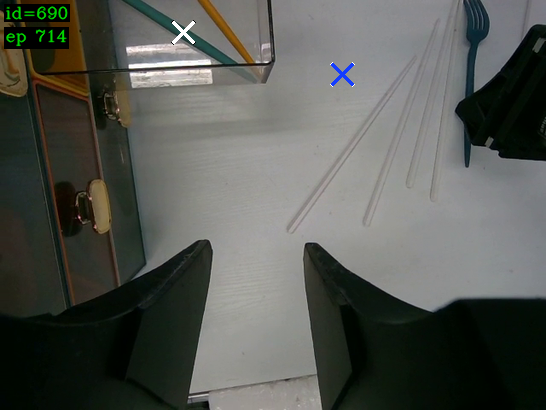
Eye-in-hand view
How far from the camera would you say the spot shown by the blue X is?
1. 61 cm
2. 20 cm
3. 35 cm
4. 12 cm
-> 3
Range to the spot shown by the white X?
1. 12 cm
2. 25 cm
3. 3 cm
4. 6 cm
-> 2
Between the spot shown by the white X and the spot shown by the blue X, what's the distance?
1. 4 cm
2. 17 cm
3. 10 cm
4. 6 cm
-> 2
